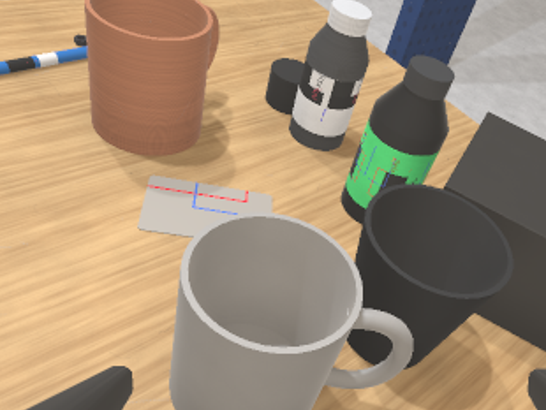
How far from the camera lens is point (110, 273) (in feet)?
1.099

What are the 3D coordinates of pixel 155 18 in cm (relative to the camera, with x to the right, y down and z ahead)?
(-8.1, -13.2, 43.3)

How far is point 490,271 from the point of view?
292 mm

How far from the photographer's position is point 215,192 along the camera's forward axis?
15.90 inches

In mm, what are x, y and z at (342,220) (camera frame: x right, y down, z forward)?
(53, 12, 409)

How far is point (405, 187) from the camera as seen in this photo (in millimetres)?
308

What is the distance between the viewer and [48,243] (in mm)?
343

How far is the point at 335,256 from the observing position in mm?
258

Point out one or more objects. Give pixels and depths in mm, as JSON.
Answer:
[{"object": "mug", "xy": [270, 305], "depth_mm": 306}, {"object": "bottle", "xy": [400, 134], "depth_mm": 357}, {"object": "cup", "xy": [430, 254], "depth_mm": 331}, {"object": "card", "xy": [194, 205], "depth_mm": 390}]

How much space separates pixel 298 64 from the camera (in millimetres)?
503

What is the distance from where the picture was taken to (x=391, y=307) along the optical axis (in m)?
0.274
